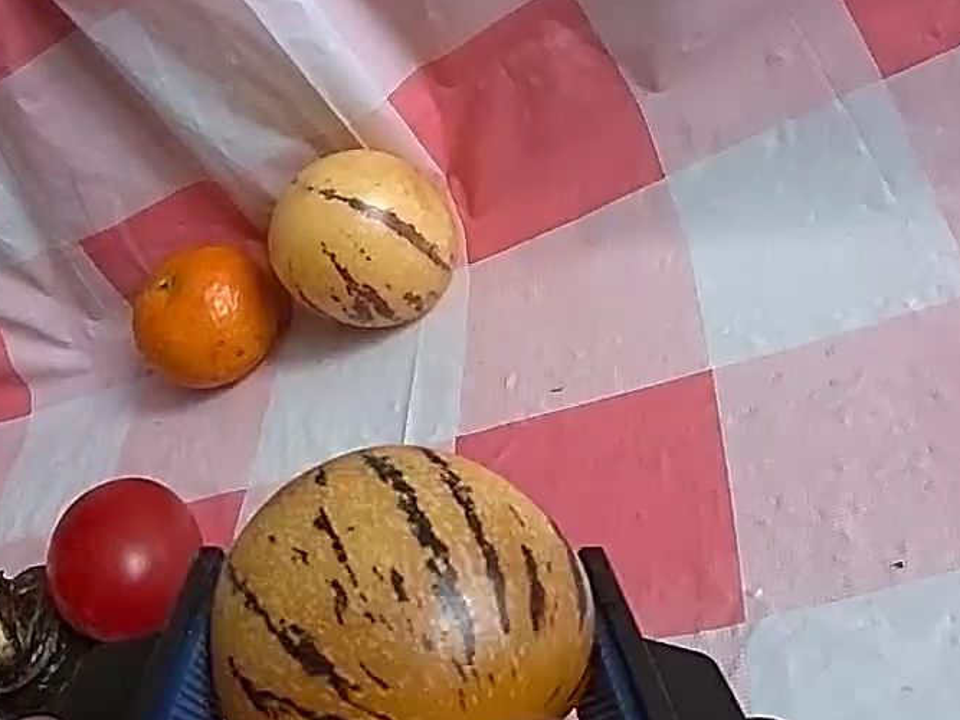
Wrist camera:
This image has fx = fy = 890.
Can you estimate how wide the pale yellow round fruit at [359, 234] actually is? Roughly is fine. Write numbers in words.

Five centimetres.

